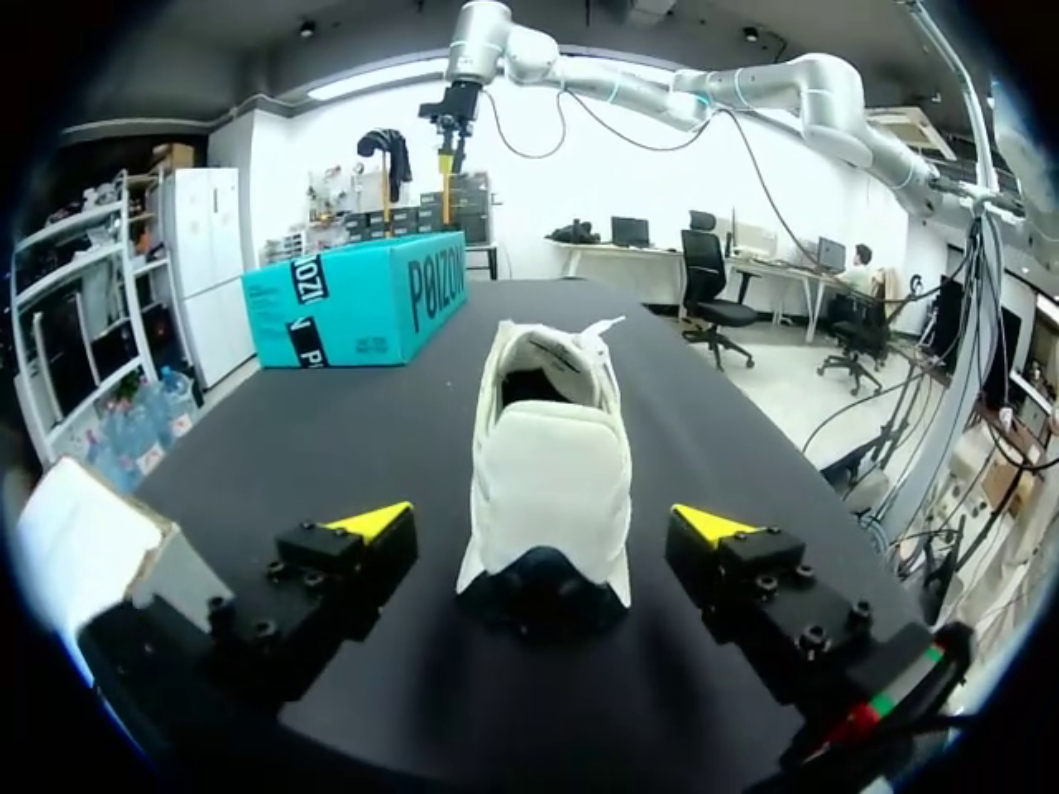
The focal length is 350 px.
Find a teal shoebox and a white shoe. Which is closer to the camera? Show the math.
Teal shoebox: at (361, 305), depth ≈ 39.6 cm
White shoe: at (553, 462), depth ≈ 11.0 cm
Depths: 11.0 < 39.6
Closer: white shoe
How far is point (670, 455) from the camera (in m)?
0.274
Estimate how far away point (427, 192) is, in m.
2.590
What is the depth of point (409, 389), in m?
0.378
